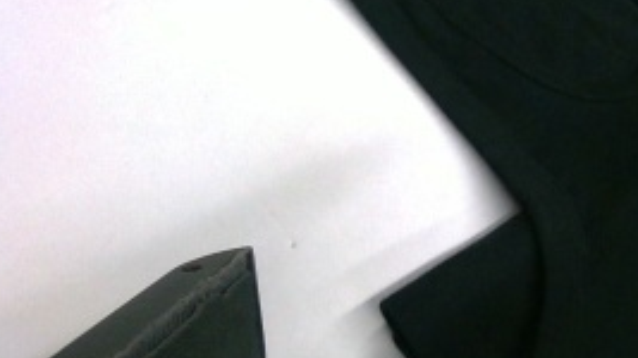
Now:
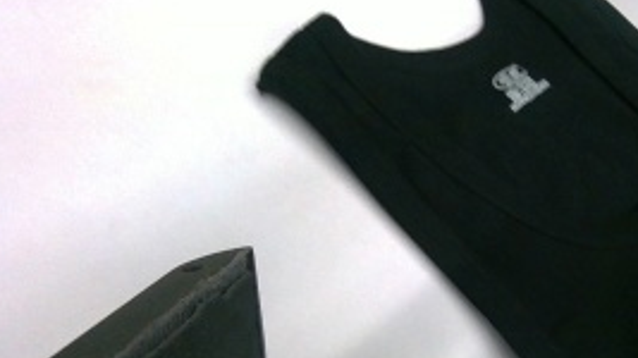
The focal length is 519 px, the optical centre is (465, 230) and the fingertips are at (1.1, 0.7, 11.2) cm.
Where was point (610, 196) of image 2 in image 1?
[602, 64]
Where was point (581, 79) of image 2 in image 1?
out of view
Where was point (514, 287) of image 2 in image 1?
[498, 115]
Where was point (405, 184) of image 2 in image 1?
[400, 17]
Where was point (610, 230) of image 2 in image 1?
[599, 88]
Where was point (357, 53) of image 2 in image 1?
out of view
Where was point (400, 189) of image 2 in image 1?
[395, 20]
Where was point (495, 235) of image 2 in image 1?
[484, 72]
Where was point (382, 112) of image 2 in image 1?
out of view
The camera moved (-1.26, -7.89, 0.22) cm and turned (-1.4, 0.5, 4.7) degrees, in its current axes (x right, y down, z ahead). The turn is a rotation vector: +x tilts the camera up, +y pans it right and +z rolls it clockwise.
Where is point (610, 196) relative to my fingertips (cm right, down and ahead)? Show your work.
Match in image 1: (602, 64)
Lens distortion: small
Corrected for the turn = (602, 64) rotated by (1.4, -0.5, -4.7) degrees = (584, 40)
Parallax in y = 40 - 196 = -156 px
Pixels from centre = 40 - 230 = -190 px
Depth = (focal length · move down - pixels from centre · move ahead) / parallax = (519 · (-7.89) - (-190) · 0.22) / (-156) = (-4094.91 - (-41.8)) / (-156) = -4053.11 / (-156) = 26.0 cm
Right of the camera = (x - centre x) · depth / focal length = (610 - 465) · 26.0 / 519 = 7.3 cm
Down from the camera = (y - centre y) · depth / focal length = (196 - 230) · 26.0 / 519 = -1.7 cm
From the fingertips = (right, down, depth) - fingertips = (7.3, -1.7, 26.0) - (1.1, 0.7, 11.2) = (6.2, -2.4, 14.8) cm
Would closing now pinch that exact spot? no
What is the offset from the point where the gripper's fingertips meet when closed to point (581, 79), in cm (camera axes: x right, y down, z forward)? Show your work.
Match in image 1: out of view, so can't triangulate
Estimated depth ≈ 29.1 cm
Right of the camera = (x - centre x) · depth / focal length = (581 - 465) · 29.1 / 519 = 6.5 cm
Down from the camera = (y - centre y) · depth / focal length = (79 - 230) · 29.1 / 519 = -8.5 cm
From the fingertips = (right, down, depth) - fingertips = (6.5, -8.5, 29.1) - (1.1, 0.7, 11.2) = (5.4, -9.2, 17.9) cm
Would closing now pinch that exact spot? no
